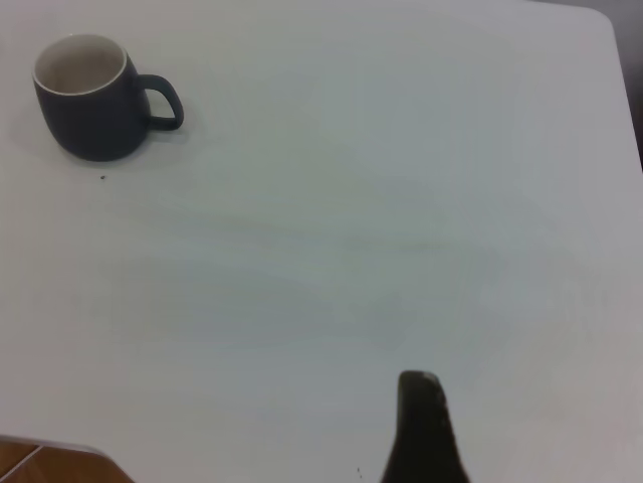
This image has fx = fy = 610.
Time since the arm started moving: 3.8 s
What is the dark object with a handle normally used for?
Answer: Holding drinks
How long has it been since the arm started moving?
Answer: It has been 3.8 seconds since the arm started moving.
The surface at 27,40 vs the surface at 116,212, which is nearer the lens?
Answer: The surface at 116,212 is closer to the camera.
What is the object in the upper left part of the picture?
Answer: It is a dark mug with a light interior.
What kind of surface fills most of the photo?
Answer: It is a plain, pale tabletop with a smooth look.
